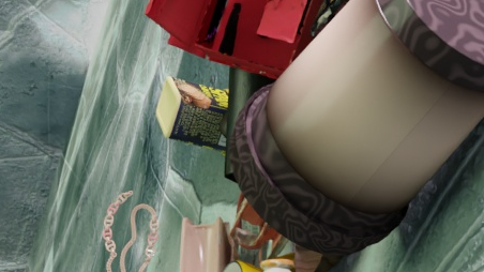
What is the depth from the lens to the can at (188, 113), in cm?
148.5
